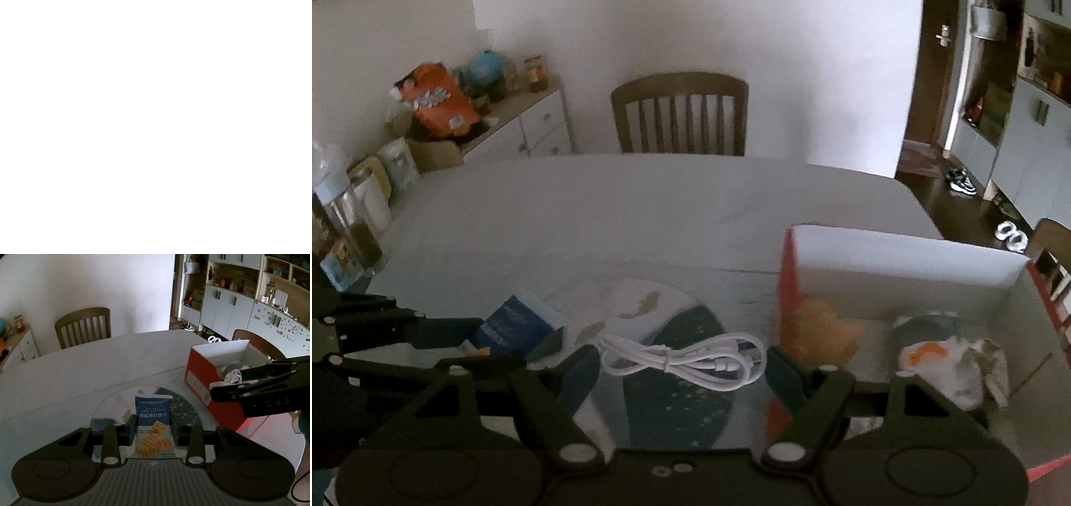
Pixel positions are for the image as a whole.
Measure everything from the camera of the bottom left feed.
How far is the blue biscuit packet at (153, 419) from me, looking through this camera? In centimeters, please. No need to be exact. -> 15 centimeters.
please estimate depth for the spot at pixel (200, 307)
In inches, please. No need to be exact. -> 94 inches.
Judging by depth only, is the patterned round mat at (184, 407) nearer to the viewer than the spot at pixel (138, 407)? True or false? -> False.
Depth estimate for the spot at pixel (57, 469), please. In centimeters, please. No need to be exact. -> 4 centimeters.
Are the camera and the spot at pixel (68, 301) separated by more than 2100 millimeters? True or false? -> False.
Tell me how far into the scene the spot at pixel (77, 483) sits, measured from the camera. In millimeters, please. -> 40 millimeters.
